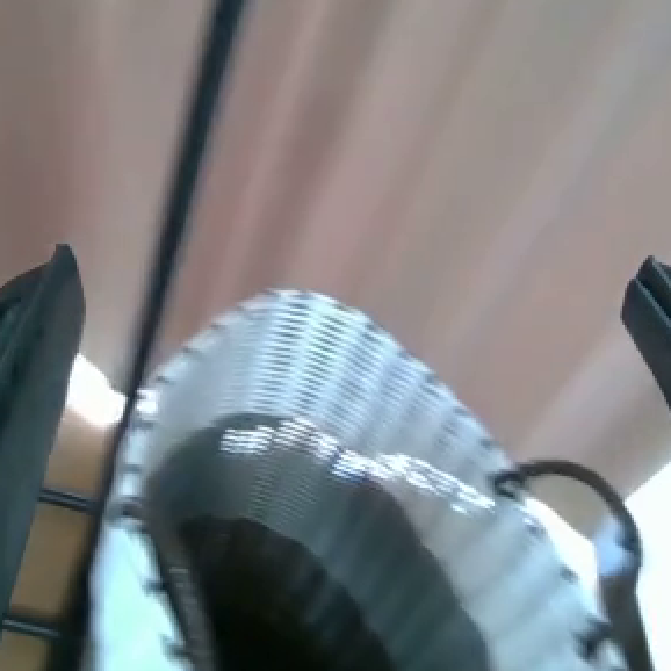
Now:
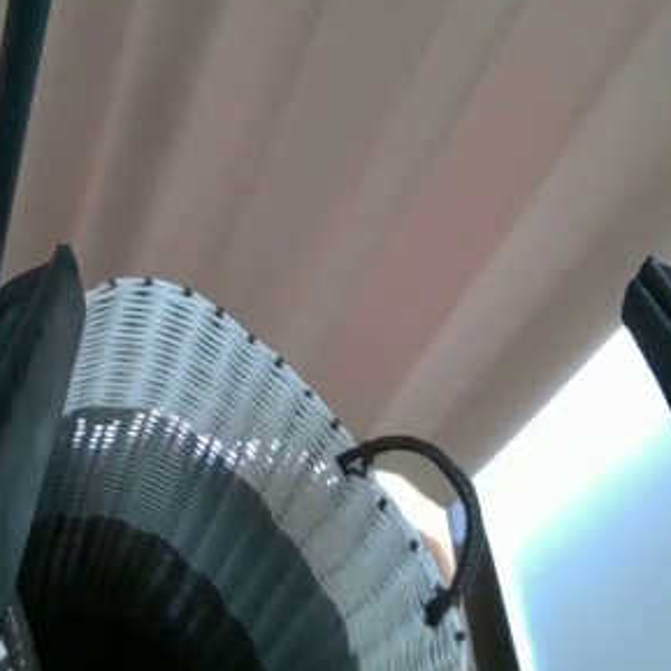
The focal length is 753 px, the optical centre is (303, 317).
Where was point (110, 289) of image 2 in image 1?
[268, 299]
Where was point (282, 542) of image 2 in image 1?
[424, 559]
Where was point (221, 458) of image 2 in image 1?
[367, 470]
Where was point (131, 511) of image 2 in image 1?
[274, 517]
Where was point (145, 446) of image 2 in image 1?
[292, 454]
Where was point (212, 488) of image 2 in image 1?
[356, 499]
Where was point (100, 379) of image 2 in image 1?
[251, 386]
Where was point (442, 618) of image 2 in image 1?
[597, 651]
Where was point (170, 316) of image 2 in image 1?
[325, 329]
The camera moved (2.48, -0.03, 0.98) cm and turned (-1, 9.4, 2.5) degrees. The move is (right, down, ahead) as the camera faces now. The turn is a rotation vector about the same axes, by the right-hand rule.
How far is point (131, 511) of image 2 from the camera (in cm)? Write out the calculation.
Same point in image 1: (274, 517)
Lens distortion: small
Corrected for the turn = (274, 517) rotated by (1, -9.4, -2.5) degrees = (158, 510)
Parallax in x = 158 - 131 = 27 px
Pixels from centre = 158 - 303 = -145 px
Depth = (focal length · move right - pixels from centre · move ahead) / parallax = (753 · 2.48 - (-145) · 0.98) / 27 = (1867.44 - (-142.1)) / 27 = 2009.54 / 27 = 74.4 cm
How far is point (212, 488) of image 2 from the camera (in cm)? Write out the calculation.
Same point in image 1: (356, 499)
Lens distortion: small
Corrected for the turn = (356, 499) rotated by (1, -9.4, -2.5) degrees = (240, 486)
Parallax in x = 240 - 212 = 28 px
Pixels from centre = 240 - 303 = -63 px
Depth = (focal length · move right - pixels from centre · move ahead) / parallax = (753 · 2.48 - (-63) · 0.98) / 28 = (1867.44 - (-61.74)) / 28 = 1929.18 / 28 = 68.9 cm
